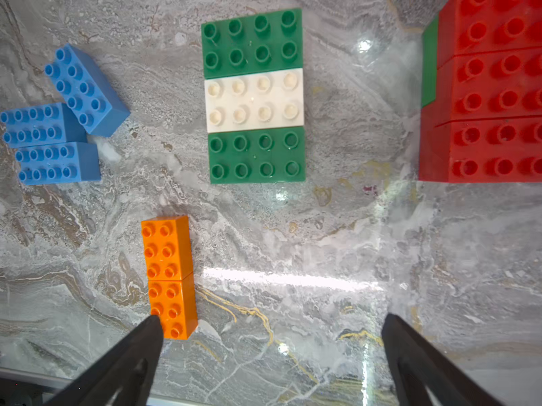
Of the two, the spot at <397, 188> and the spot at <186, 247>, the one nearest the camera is the spot at <397, 188>.
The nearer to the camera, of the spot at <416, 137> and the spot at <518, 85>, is the spot at <518, 85>.
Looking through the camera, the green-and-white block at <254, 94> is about 6 inches away.
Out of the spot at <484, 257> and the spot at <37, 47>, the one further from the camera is the spot at <37, 47>.
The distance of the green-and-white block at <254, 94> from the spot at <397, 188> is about 5 inches.
